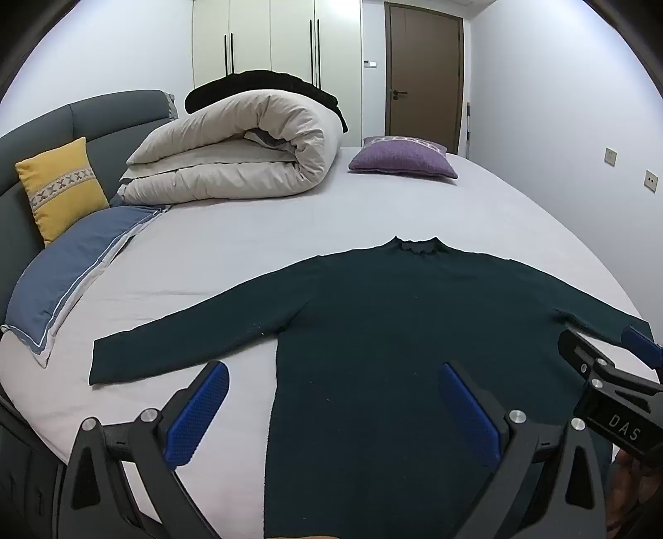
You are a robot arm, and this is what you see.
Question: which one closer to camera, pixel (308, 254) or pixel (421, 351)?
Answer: Pixel (421, 351).

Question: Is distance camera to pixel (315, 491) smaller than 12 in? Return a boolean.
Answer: True

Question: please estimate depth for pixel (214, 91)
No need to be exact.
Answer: Around 28 in.

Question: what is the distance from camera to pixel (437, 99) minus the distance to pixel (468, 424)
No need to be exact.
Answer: Around 84 in.

